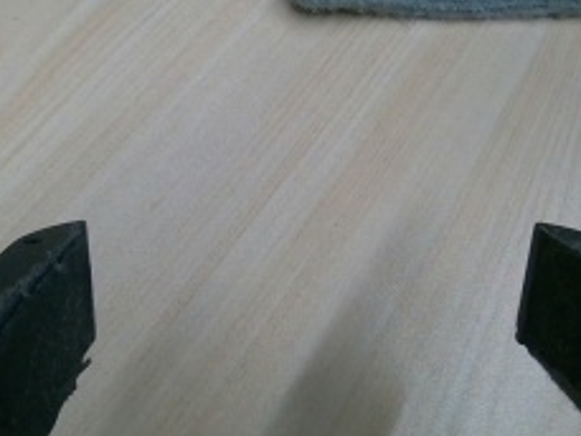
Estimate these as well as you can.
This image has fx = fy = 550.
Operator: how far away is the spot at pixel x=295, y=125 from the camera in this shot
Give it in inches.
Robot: Around 6 inches.
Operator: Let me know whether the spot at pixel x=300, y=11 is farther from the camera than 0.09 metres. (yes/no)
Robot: Yes.
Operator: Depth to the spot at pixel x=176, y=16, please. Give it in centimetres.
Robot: Around 17 centimetres.
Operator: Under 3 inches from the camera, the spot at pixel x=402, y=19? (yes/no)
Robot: No.
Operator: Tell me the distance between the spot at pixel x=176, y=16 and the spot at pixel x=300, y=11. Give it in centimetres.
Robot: Around 4 centimetres.
